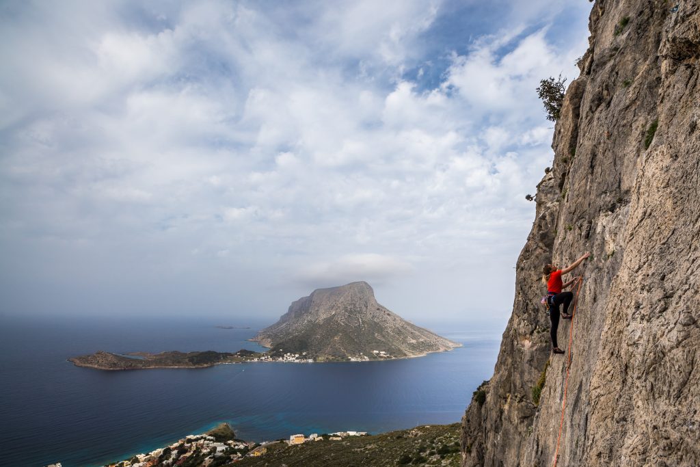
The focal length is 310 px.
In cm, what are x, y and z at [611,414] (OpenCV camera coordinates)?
(457, 315, 546)

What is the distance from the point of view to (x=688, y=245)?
14.6 feet

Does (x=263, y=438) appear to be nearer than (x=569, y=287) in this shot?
No

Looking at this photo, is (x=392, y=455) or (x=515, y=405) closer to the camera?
(x=515, y=405)

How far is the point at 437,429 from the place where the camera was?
58.6 m

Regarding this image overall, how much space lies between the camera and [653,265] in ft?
16.4

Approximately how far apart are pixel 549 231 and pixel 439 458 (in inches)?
1339

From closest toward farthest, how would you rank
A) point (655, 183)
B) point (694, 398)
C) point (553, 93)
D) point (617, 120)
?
point (694, 398), point (655, 183), point (617, 120), point (553, 93)

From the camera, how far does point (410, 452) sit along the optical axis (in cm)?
4191

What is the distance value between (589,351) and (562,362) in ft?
9.71

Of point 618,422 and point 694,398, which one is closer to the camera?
point 694,398

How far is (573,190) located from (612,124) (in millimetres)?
2533

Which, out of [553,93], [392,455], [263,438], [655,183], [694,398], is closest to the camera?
[694,398]

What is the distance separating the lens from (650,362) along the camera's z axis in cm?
461

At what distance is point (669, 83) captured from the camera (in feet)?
19.1

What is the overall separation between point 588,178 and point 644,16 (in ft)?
14.5

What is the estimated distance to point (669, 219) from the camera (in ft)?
16.0

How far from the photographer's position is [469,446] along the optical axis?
20.2m

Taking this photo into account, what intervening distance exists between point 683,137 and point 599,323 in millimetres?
4009

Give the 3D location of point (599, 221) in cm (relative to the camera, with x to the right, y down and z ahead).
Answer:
(684, -34, 857)

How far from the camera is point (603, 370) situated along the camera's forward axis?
5.82 m

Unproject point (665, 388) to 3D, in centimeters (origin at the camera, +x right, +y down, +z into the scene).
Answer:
(437, 214, 433)

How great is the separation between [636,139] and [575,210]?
3220mm
